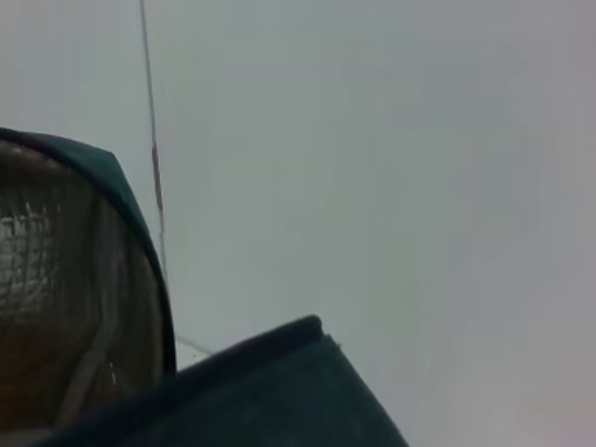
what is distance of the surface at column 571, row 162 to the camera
Close to 380 millimeters.
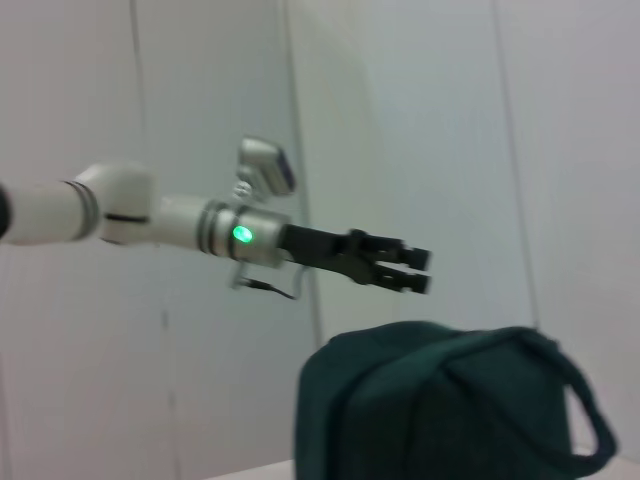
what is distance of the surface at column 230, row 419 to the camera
Close to 1440 millimeters.
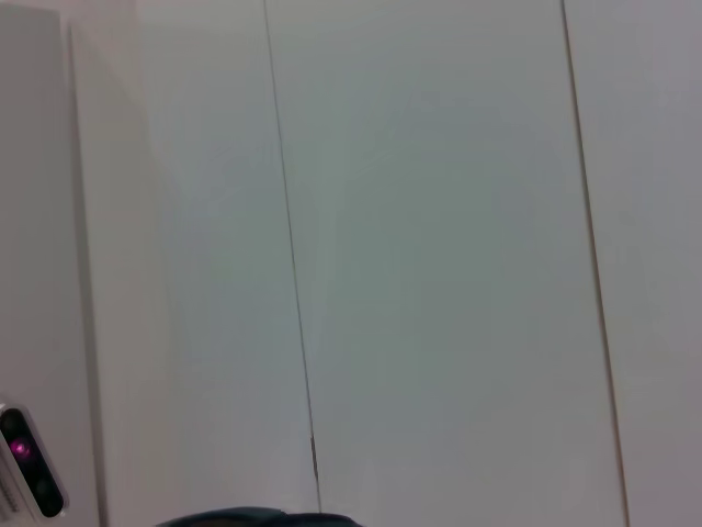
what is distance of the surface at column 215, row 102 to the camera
Close to 854 millimeters.
